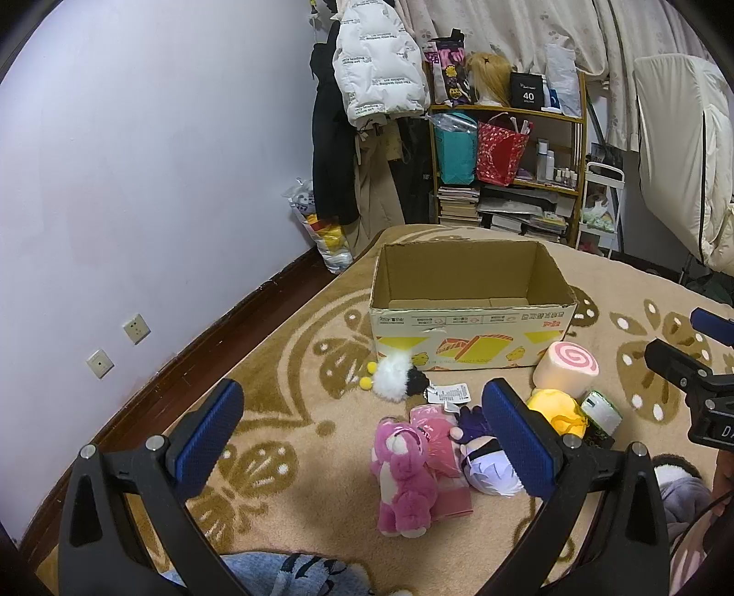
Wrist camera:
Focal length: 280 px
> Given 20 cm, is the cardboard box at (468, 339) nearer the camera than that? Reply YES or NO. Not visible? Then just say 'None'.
NO
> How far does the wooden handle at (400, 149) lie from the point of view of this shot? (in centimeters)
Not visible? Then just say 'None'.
None
